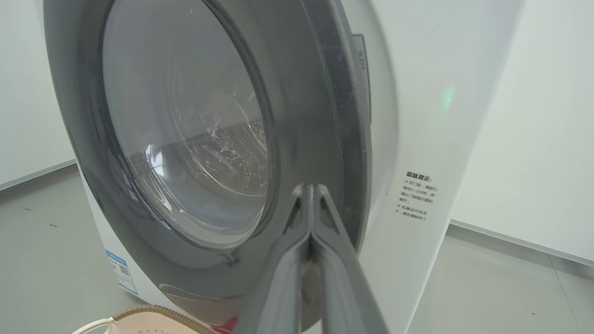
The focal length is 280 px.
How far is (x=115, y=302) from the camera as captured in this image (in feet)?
1.972

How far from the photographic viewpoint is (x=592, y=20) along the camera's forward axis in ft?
1.827

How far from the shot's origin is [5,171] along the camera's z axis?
0.874 m

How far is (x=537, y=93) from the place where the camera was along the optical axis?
2.173 feet

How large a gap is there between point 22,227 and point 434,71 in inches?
45.97

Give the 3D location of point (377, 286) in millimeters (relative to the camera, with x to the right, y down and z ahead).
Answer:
(93, 136, 301)

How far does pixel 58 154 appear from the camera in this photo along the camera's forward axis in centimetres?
102.2

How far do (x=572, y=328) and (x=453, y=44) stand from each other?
843 millimetres

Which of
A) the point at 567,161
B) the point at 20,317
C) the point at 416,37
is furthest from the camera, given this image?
the point at 567,161

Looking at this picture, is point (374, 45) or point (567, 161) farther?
point (567, 161)

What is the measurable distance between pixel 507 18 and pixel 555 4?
0.623 metres

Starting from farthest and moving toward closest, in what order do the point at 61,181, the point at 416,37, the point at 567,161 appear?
the point at 61,181 → the point at 567,161 → the point at 416,37

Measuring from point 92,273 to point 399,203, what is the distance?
31.10 inches

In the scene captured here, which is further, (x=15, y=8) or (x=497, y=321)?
(x=15, y=8)

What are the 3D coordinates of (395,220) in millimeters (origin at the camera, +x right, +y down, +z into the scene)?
(98, 53, 266)

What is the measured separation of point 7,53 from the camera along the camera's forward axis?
79.3 centimetres

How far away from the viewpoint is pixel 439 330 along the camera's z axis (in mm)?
590

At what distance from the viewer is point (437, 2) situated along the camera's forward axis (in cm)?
20.0

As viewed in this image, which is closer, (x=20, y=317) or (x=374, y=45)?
(x=374, y=45)

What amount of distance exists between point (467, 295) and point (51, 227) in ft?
4.098

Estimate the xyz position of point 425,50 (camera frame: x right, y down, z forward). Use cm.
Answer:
(9.8, -8.9, 21.3)

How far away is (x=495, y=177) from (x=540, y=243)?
253mm

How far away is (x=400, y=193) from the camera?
0.838ft
